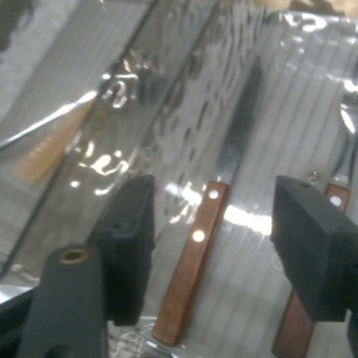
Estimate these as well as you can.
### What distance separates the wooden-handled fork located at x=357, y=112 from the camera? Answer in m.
About 0.209 m from the camera.

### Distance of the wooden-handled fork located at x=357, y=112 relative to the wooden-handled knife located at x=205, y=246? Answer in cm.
Roughly 13.2 cm in a straight line.

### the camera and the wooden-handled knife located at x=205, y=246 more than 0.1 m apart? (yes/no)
yes

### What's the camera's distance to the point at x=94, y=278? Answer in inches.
I'd estimate 2.5 in.

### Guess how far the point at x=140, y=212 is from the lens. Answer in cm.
Around 8.1 cm.

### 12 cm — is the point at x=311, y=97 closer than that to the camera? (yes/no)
no

